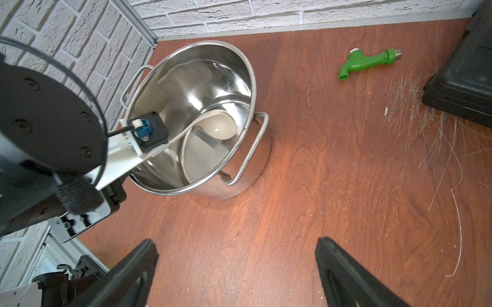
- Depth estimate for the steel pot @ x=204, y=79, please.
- 40.3 centimeters
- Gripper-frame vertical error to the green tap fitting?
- 8.2 centimeters up
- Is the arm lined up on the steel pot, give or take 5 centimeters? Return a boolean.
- false
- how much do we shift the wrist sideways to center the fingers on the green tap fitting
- 25.1 centimeters right
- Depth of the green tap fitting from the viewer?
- 36.0 centimeters
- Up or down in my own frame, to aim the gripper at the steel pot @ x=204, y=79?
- up
